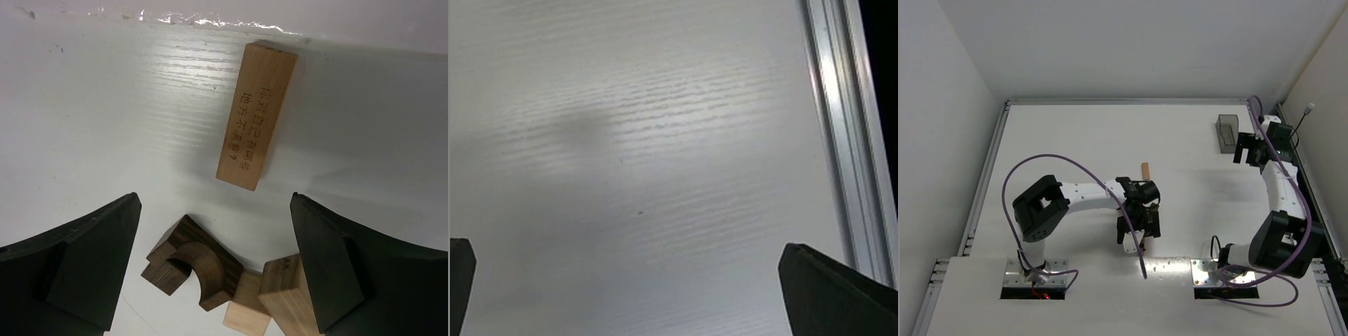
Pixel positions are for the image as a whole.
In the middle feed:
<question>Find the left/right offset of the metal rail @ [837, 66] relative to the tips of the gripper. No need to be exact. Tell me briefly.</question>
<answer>That's 124 mm to the right.</answer>
